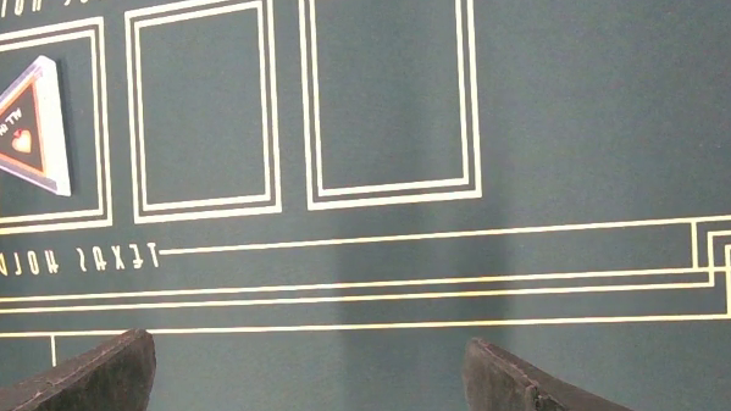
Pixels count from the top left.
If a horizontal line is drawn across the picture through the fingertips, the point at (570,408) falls below it.
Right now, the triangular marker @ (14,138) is 8.6 in from the gripper tips.
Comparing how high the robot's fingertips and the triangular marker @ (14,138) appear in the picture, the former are lower.
